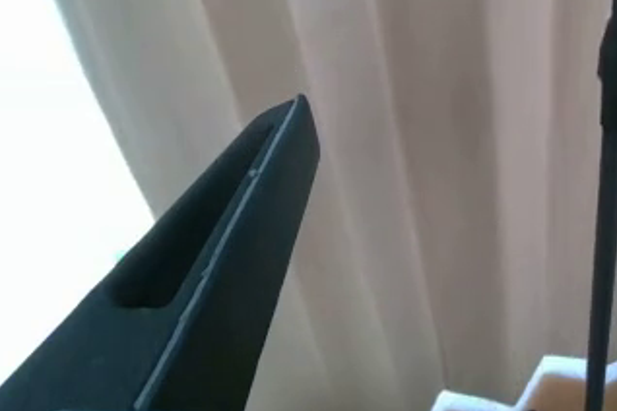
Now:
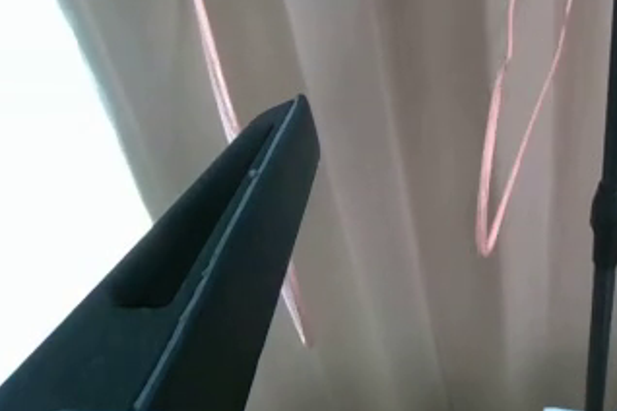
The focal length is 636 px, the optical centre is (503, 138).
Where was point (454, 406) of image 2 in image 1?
[445, 347]
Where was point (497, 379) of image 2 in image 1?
[491, 314]
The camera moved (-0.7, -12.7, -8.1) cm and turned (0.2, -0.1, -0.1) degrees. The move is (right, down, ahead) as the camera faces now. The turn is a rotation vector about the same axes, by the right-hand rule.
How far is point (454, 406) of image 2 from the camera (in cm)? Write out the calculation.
Same point in image 1: (445, 347)
Lens distortion: small
With the camera's turn undone = (445, 347) rotated by (-0.2, 0.1, 0.1) degrees = (446, 349)
Disparity in y = 349 - 406 = -57 px
Pixels from centre = 349 - 138 = 211 px
Depth = (focal length * move down - pixels from centre * move ahead) / disparity = (636 * (-12.7) - 211 * (-8.1)) / (-57) = (-8077.2 - (-1709.1)) / (-57) = -6368.1 / (-57) = 111.7 cm
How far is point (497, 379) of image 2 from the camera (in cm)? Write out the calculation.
Same point in image 1: (491, 314)
Lens distortion: small
With the camera's turn undone = (491, 314) rotated by (-0.2, 0.1, 0.1) degrees = (492, 316)
Disparity in y = 316 - 379 = -63 px
Pixels from centre = 316 - 138 = 178 px
Depth = (focal length * move down - pixels from centre * move ahead) / disparity = (636 * (-12.7) - 178 * (-8.1)) / (-63) = (-8077.2 - (-1441.8)) / (-63) = -6635.4 / (-63) = 105.3 cm
